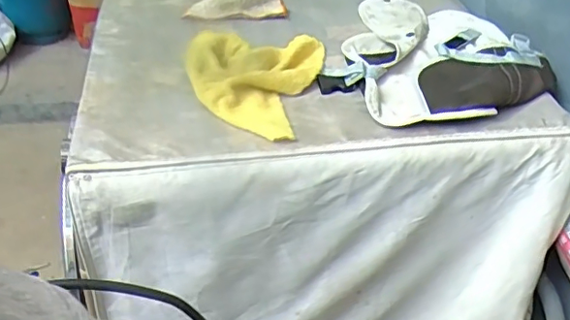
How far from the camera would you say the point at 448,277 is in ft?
2.422

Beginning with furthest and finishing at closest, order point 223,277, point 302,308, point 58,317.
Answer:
point 302,308, point 223,277, point 58,317

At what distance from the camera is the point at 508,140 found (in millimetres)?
618

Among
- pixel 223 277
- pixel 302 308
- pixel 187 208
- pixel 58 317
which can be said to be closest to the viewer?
pixel 58 317

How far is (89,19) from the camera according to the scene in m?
2.082

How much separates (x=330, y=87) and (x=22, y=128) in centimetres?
167.2

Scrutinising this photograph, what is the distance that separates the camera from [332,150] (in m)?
0.598

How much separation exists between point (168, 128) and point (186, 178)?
0.253 feet

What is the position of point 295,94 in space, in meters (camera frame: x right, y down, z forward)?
(0.013, -0.082, 0.684)

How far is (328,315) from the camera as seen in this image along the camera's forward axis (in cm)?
74.3

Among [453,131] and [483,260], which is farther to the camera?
[483,260]

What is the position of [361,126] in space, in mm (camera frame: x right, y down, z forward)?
(88, -39, 628)

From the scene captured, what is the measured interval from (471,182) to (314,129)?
193 millimetres

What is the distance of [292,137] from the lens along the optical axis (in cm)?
62.1

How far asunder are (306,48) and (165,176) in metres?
0.295

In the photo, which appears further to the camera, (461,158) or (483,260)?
(483,260)

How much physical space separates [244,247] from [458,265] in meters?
0.298

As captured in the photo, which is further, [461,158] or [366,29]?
[366,29]

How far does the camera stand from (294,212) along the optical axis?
23.93 inches

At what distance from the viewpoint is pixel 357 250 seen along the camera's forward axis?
66.8 centimetres

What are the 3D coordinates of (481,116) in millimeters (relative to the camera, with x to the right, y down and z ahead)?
(227, -50, 628)

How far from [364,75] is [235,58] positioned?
0.165m

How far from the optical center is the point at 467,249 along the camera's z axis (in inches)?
27.88
